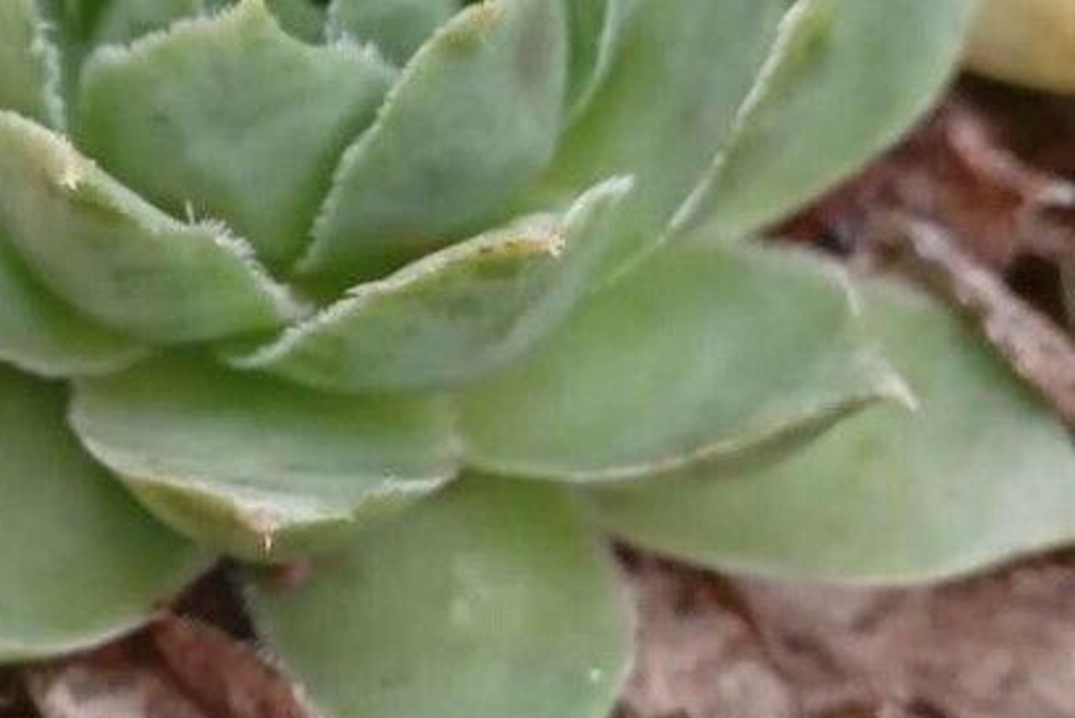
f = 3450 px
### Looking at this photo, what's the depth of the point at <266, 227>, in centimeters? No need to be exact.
That's 15 cm.

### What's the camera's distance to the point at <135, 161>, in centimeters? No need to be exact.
Depth: 15 cm.

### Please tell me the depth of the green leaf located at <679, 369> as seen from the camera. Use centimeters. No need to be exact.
Depth: 16 cm.

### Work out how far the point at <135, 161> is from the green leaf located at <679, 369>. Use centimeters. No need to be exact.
They're about 3 cm apart.

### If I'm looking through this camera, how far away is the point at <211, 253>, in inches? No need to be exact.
About 6 in.

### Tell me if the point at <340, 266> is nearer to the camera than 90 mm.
No.

